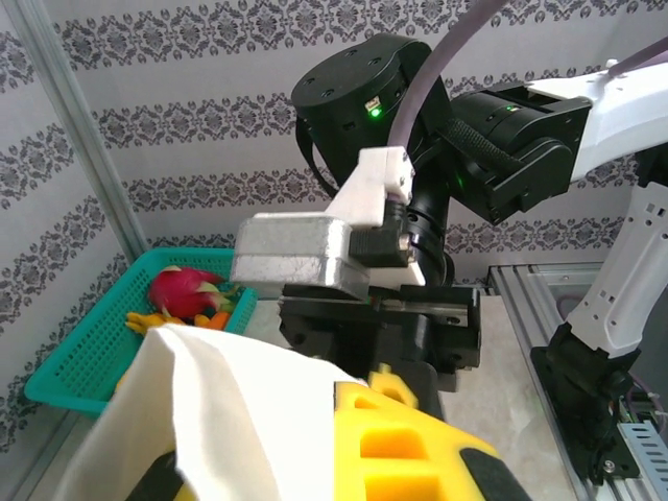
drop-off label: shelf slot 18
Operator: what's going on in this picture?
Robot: a yellow gripper is holding a white cloth near a black and white robot arm, with a teal basket of colorful produce off to the left and patterned wallpaper behind.
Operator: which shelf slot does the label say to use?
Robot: the label says to use shelf slot 18.
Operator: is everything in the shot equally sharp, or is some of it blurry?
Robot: the closest parts look a bit blurry
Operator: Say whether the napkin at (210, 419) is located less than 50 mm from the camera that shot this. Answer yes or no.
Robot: no
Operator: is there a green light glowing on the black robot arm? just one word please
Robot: yes
